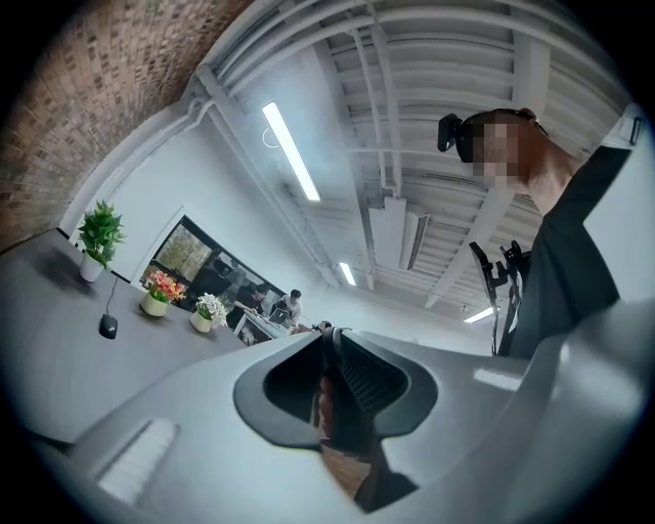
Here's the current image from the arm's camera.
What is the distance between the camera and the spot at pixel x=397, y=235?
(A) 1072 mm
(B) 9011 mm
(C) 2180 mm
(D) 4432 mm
(C) 2180 mm
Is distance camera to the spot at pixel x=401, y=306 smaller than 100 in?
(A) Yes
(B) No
(B) No
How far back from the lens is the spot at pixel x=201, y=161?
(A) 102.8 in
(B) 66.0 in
(B) 66.0 in
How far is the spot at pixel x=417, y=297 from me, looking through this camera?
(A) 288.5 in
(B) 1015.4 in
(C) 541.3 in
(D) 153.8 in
(D) 153.8 in
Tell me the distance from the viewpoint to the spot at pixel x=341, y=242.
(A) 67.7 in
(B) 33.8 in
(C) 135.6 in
(C) 135.6 in
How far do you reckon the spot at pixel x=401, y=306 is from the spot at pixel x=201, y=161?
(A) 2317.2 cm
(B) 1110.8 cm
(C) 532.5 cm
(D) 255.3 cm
(C) 532.5 cm
